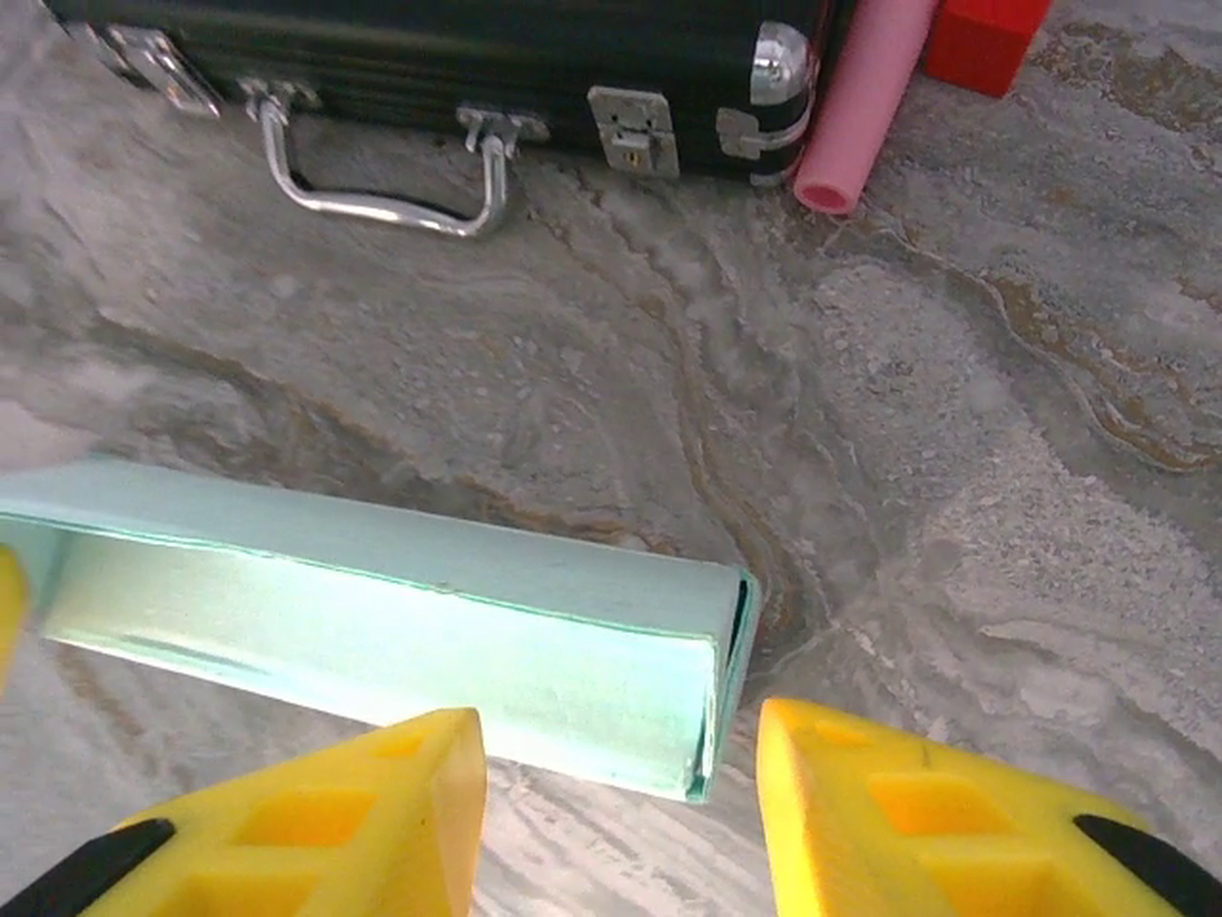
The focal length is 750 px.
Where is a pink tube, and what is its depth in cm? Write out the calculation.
Location: (888, 29)
Edge pixels: (828, 88), (895, 112)
Span in pixels = √((895 - 828)² + (112 - 88)²) = 71 px
Real span ≈ 2.4 cm
Depth = focal length × real span / span in pixels = 750 × 2.4 / 71 = 25.4 cm
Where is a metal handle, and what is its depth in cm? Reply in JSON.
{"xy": [493, 132], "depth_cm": 26.0}
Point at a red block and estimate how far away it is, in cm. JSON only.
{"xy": [978, 37], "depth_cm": 24.2}
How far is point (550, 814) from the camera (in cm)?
23.1
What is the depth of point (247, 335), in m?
0.295
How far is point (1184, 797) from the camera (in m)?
0.202
